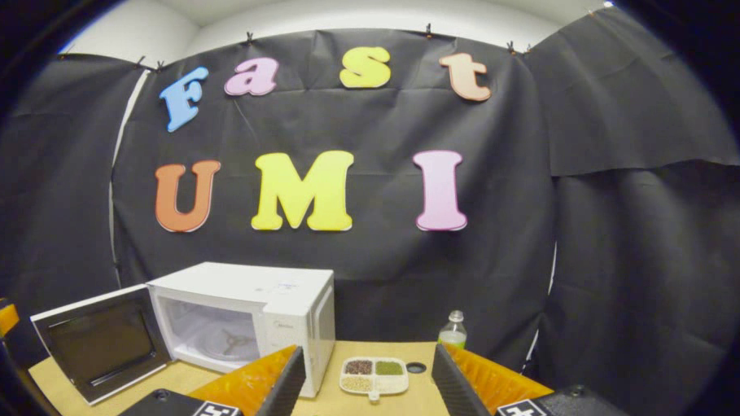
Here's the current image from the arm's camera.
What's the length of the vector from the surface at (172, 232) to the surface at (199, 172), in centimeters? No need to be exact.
28 centimeters

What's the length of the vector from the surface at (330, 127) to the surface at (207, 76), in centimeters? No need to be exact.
67 centimeters

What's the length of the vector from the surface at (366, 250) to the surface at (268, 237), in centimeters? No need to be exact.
33 centimeters

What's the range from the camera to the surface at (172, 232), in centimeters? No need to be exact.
80 centimeters

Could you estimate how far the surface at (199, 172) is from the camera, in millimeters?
820 millimeters

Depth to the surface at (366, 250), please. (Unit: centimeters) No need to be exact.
81 centimeters

